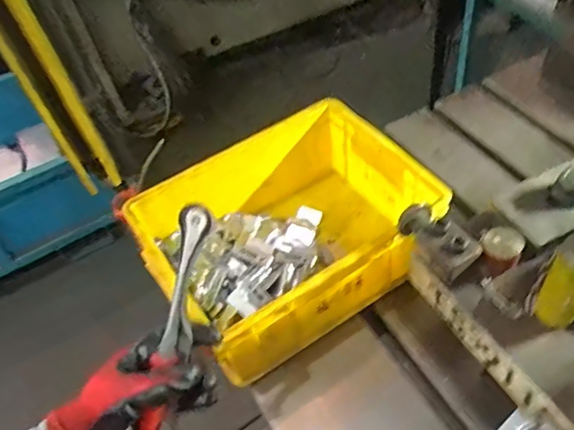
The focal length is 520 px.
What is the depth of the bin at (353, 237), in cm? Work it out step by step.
Edge pixels: (164, 293), (394, 141)
Actual size: about 36.5 cm
Apparent size = sqrt((394 - 164)^2 + (293 - 141)^2) = 276 px
Depth = focal length * actual size / apparent size = 520 * 36.5 / 276 = 68.8 cm
